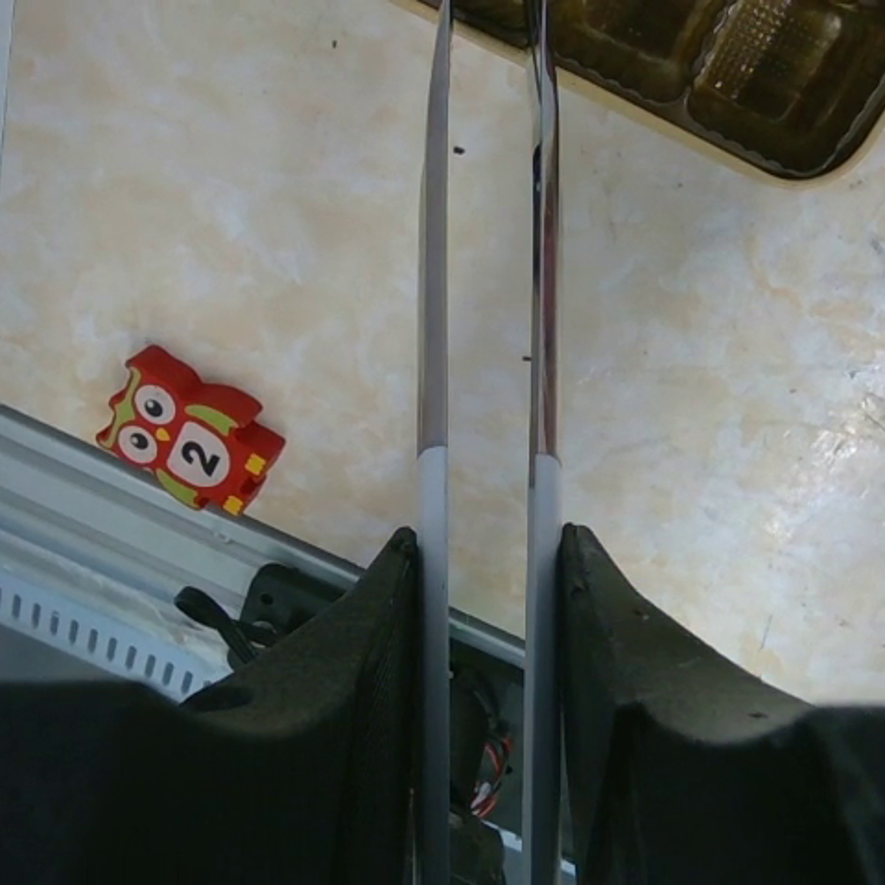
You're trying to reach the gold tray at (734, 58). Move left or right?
right
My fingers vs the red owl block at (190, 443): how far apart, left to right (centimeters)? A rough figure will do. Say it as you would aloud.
left: thirteen centimetres
